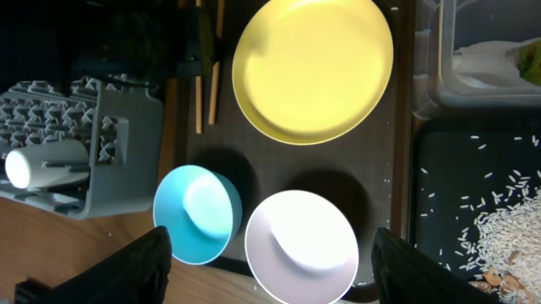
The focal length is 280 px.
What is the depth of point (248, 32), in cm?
34.3
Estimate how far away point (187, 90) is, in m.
0.399
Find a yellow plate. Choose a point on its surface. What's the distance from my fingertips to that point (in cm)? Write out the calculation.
Where the fingertips would meet: pixel (267, 251), depth ≈ 9.5 cm
Yellow plate: pixel (313, 62), depth ≈ 32.5 cm
Forward = object depth - fingertip depth = 32.5 - 9.5 = 23.0 cm
Right of the fingertips ≈ 5.4 cm
Down from the fingertips ≈ -14.0 cm
Distance = √(forward² + right² + down²) = √(23.0² + 5.4² + (-14.0)²) = 27.5 cm
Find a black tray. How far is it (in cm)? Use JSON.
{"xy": [341, 169], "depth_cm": 31.1}
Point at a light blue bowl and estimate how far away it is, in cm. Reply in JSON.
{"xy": [198, 207], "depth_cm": 38.3}
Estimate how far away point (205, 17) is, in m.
0.275
